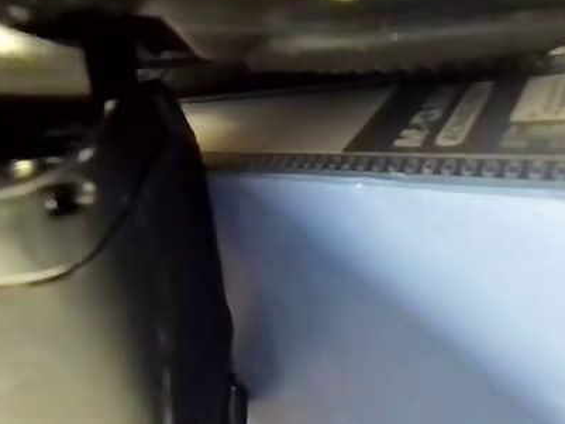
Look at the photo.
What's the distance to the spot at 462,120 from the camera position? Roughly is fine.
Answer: I'd say 0.07 metres.
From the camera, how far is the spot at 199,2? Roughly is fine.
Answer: It's about 0.05 metres away.
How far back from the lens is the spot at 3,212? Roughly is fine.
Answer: Estimated at 0.04 metres.
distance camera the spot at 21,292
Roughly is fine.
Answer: Approximately 0.05 metres.
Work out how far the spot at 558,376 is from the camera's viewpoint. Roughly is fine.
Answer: Around 0.06 metres.
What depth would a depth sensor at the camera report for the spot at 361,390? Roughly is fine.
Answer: Looks like 0.08 metres.
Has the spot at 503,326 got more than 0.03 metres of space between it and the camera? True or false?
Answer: true
